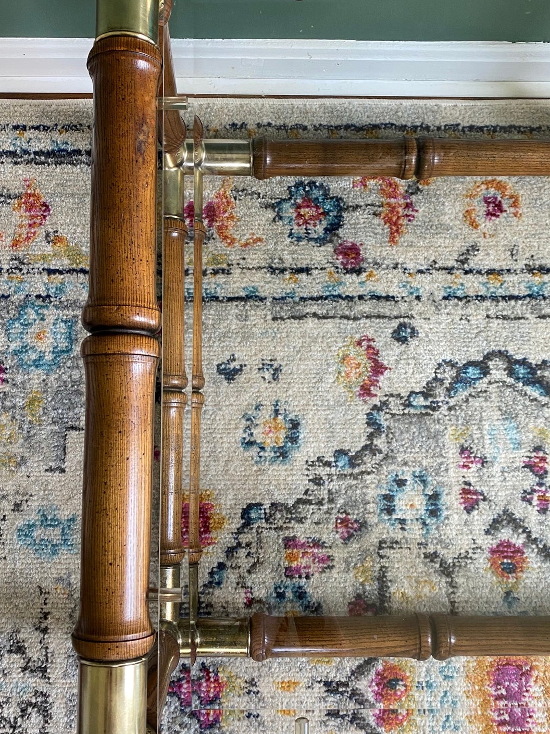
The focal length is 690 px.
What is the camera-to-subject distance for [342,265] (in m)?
0.73

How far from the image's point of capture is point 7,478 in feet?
2.87

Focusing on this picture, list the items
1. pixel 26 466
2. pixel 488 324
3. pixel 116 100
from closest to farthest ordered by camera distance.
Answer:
pixel 116 100 → pixel 488 324 → pixel 26 466

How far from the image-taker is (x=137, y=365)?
1.92 feet

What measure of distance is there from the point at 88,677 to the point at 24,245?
56 cm

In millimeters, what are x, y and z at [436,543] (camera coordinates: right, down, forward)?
(156, 171, 671)

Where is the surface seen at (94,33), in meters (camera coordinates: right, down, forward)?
(-0.24, -0.43, 0.89)

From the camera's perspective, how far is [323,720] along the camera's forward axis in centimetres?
67

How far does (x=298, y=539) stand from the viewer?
690 mm

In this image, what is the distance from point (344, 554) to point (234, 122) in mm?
483

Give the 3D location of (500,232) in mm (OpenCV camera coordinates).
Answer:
(237, -141, 725)

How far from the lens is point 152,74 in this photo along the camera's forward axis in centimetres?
61

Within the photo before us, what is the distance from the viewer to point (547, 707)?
0.74 m

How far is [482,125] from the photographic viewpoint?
82cm

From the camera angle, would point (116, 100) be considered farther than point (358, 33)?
No

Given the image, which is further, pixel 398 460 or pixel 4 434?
pixel 4 434

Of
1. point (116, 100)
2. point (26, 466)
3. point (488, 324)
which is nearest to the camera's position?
point (116, 100)

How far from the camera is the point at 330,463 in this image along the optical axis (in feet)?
2.28

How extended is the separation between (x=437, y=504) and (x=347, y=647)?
0.17m

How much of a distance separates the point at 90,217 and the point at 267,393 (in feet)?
0.81

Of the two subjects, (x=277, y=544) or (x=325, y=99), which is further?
(x=325, y=99)

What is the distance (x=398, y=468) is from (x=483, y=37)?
472mm

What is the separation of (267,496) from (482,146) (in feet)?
1.44
